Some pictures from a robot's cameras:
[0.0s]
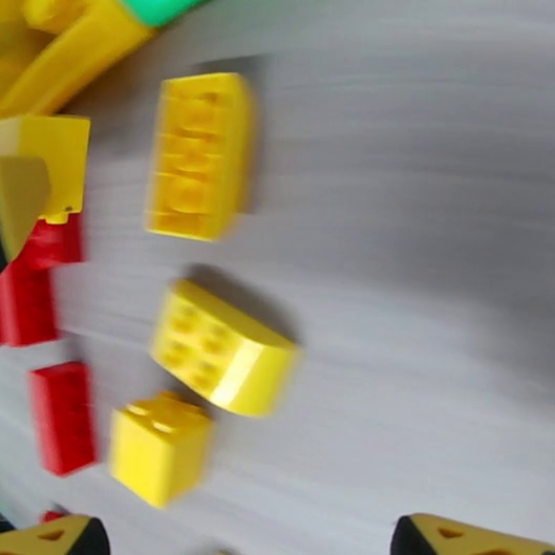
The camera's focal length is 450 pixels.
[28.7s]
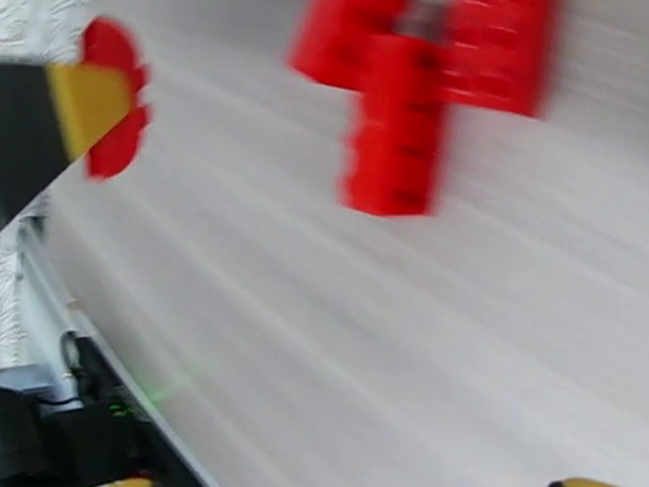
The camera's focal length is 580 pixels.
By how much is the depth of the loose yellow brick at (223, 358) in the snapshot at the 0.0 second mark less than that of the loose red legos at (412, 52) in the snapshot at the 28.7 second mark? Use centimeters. 2.8 cm.
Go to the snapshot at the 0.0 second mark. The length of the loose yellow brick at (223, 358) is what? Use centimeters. 5.7 cm.
